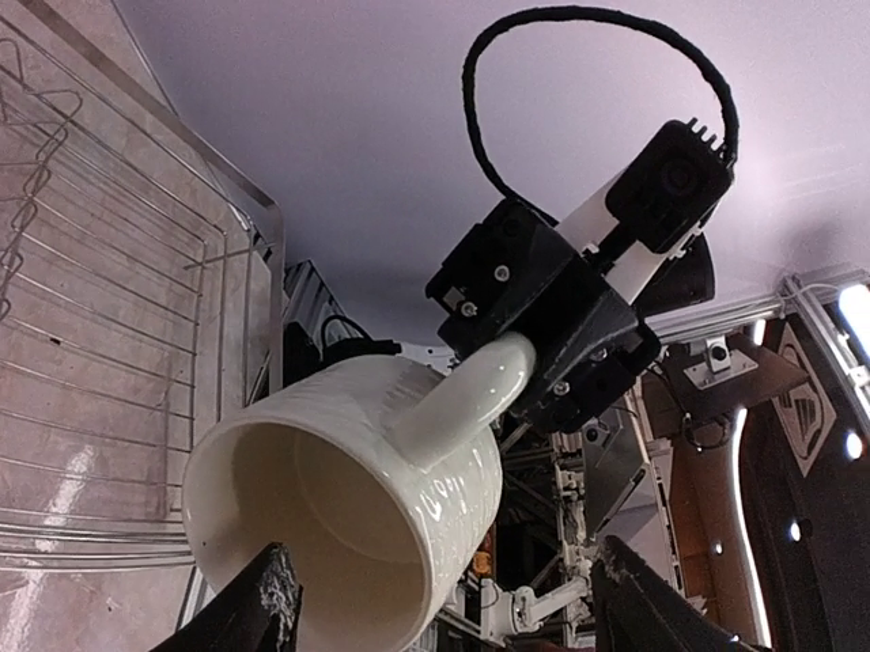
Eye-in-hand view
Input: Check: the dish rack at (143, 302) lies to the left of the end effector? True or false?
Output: true
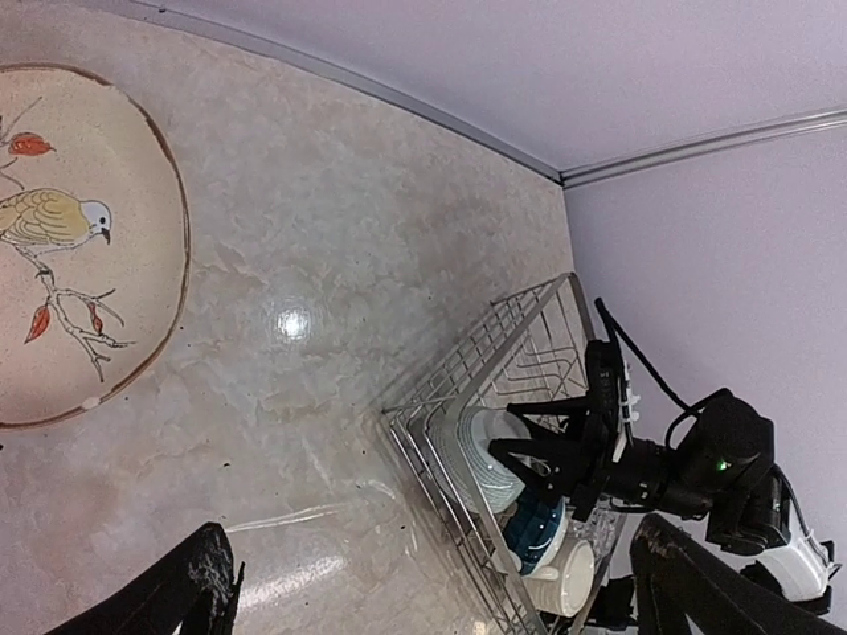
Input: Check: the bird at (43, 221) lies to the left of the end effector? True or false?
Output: true
